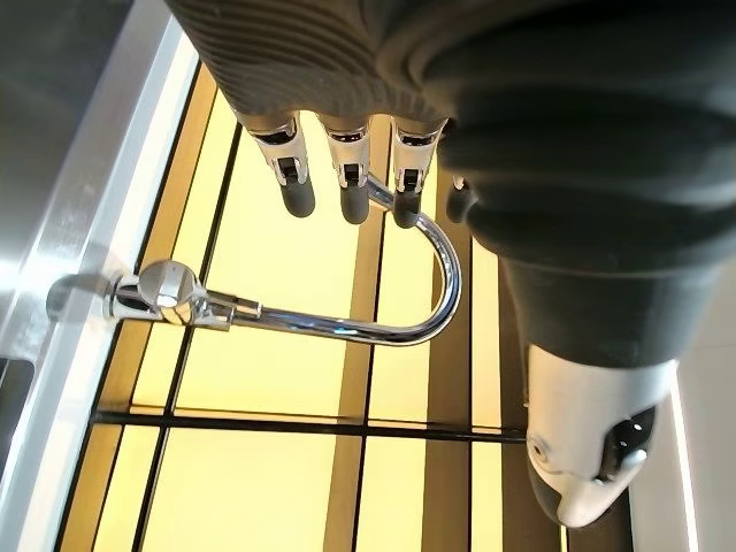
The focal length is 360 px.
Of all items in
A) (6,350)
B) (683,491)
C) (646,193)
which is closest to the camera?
(646,193)

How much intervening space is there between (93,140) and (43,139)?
3.8cm

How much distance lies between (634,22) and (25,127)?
0.45 m

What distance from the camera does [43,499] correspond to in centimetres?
25.5

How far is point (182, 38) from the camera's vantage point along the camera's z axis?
42.1 centimetres

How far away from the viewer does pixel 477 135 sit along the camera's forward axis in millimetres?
59

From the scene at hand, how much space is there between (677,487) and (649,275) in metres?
0.78

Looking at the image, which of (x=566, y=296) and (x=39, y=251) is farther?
(x=39, y=251)

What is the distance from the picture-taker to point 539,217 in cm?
6.0

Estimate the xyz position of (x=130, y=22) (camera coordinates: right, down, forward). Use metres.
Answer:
(-0.251, -0.282, 0.367)

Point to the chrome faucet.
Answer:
[334,328]

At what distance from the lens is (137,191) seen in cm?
36.8

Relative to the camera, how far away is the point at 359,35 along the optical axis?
6.1 cm

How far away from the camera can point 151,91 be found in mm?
371

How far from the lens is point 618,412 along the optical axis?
7.0cm

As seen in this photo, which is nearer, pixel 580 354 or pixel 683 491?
pixel 580 354

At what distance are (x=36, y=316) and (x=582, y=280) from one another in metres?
0.37

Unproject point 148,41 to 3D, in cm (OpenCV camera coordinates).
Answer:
(-23.3, -26.3, 37.0)
